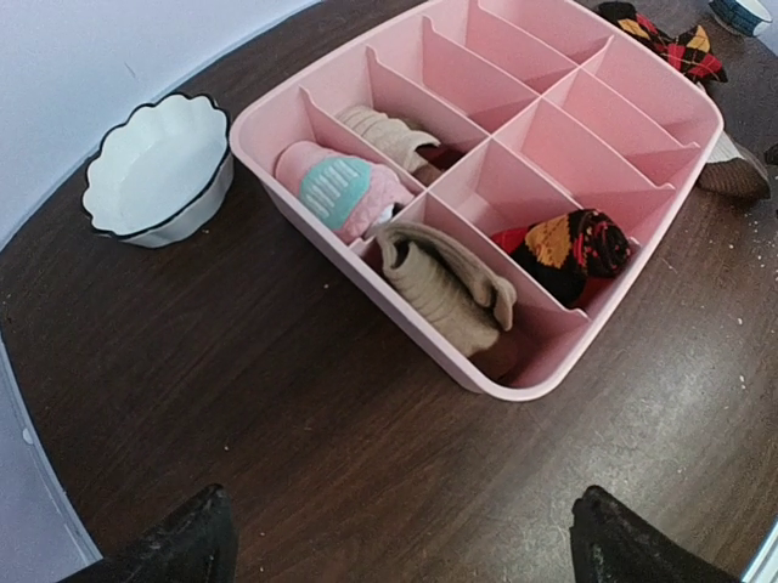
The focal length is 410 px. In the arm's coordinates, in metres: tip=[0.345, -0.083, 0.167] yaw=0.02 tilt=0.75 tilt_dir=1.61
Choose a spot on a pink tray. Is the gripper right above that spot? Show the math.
Pink tray: pixel (587, 139)
Where the gripper would land: (409, 469)
Offset right in the image: about 0.125 m
Offset up in the image: about 0.207 m
Image right, in the arm's axes = (cos(yaw), sin(yaw)) = (cos(0.02), sin(0.02)) = (1.000, 0.020)
Image up, in the arm's axes = (-sin(yaw), cos(yaw)) = (-0.020, 1.000)
Move = offset right * image right + offset up * image up = 0.125 * (1.000, 0.020) + 0.207 * (-0.020, 1.000) = (0.121, 0.209) m
Goal = tip + move = (0.345, -0.083) + (0.121, 0.209) = (0.466, 0.126) m
Length of the move = sqrt(0.121^2 + 0.209^2) = 0.241 m
Lined up (within 0.02 m)? 0.241 >= 0.02, so no
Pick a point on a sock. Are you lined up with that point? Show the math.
Sock: pixel (579, 245)
Where the gripper would land: (409, 469)
Offset right in the image: about 0.091 m
Offset up in the image: about 0.114 m
Image right, in the arm's axes = (cos(yaw), sin(yaw)) = (cos(0.02), sin(0.02)) = (1.000, 0.020)
Image up, in the arm's axes = (-sin(yaw), cos(yaw)) = (-0.020, 1.000)
Move = offset right * image right + offset up * image up = 0.091 * (1.000, 0.020) + 0.114 * (-0.020, 1.000) = (0.089, 0.116) m
Goal = tip + move = (0.345, -0.083) + (0.089, 0.116) = (0.434, 0.033) m
Length of the move = sqrt(0.089^2 + 0.116^2) = 0.146 m
Lined up (within 0.02 m)? 0.146 >= 0.02, so no
